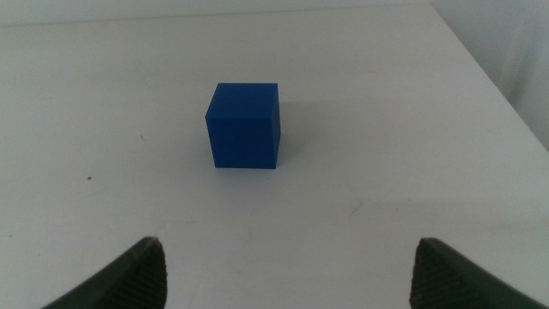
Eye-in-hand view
The distance from the camera to the blue cube at pixel <242, 125> exceeds that to the spot at pixel <443, 284> by 21 centimeters.
Out of the spot at pixel <481, 248> and the spot at pixel <98, 190>, the one further from the camera is the spot at pixel <98, 190>.
Relative to the spot at pixel <197, 272>, the spot at pixel <308, 85> is further back by 18 centimeters.
